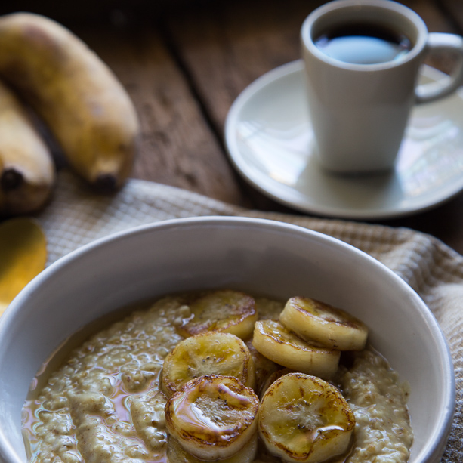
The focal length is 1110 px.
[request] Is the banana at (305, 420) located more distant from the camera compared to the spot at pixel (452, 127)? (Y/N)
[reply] N
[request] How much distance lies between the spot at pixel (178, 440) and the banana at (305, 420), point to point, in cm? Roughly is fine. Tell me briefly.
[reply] The distance from the spot at pixel (178, 440) to the banana at (305, 420) is 4 centimetres.
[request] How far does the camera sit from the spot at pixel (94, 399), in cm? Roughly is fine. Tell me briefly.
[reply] From the viewpoint of this photo, the spot at pixel (94, 399) is 41 centimetres away.
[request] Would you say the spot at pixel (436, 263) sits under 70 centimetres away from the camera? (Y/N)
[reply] Y
